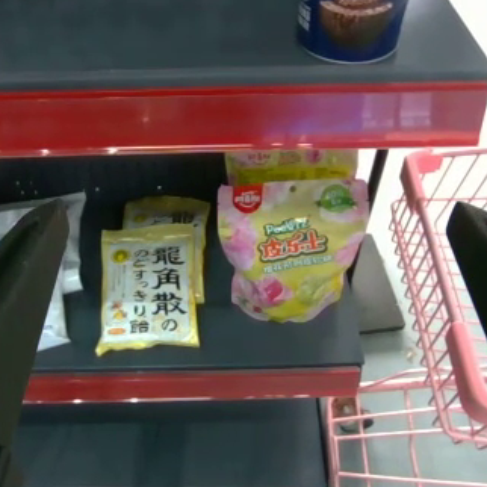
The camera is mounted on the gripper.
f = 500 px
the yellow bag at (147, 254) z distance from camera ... 71 centimeters
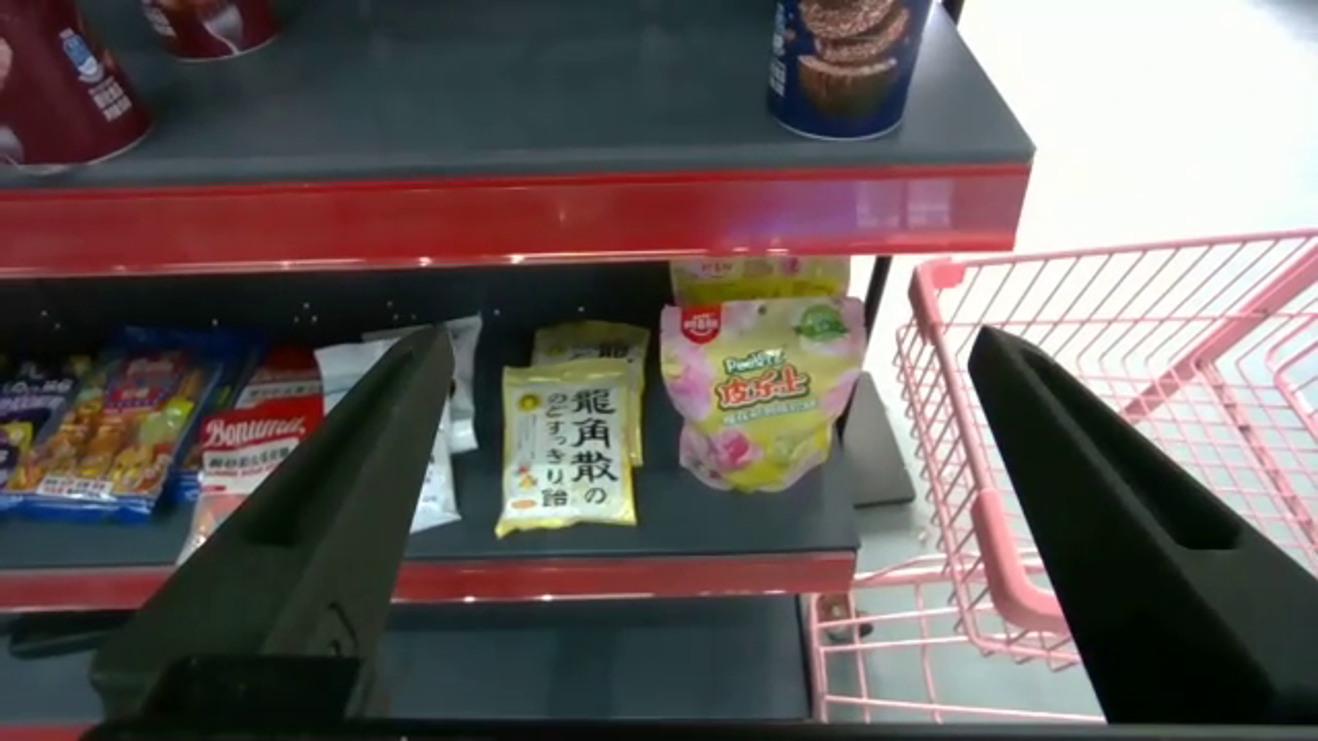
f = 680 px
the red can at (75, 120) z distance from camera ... 30 centimeters
